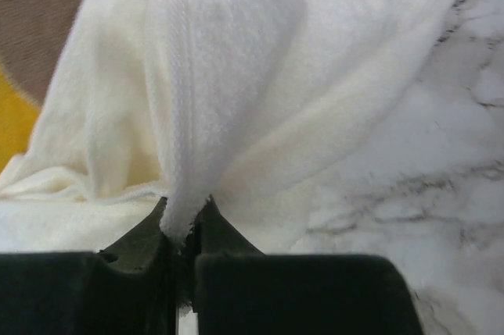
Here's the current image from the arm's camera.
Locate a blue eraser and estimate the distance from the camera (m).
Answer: I can't tell, because I don't see any blue eraser.
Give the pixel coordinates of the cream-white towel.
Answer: column 238, row 76
